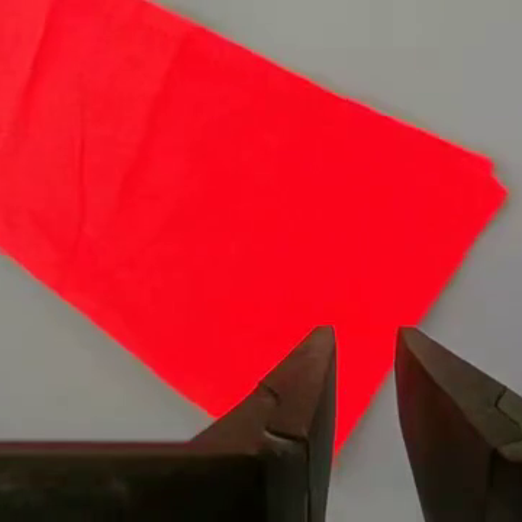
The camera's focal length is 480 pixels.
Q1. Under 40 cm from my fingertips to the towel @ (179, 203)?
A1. Yes

